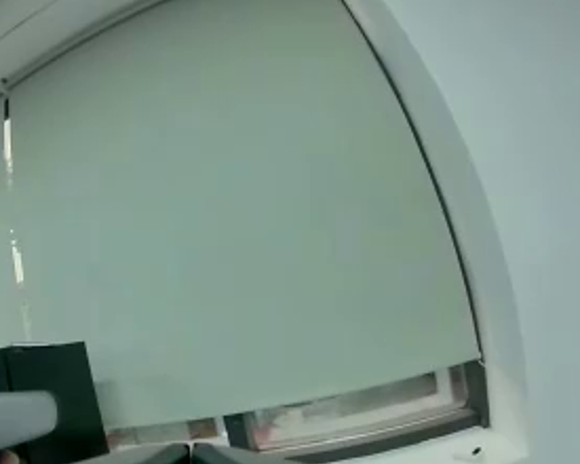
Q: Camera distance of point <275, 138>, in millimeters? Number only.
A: 1168
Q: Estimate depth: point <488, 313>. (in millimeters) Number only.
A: 983
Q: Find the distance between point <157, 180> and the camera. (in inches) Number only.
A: 44.9
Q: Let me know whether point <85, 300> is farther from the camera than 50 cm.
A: yes
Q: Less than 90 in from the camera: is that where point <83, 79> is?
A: yes
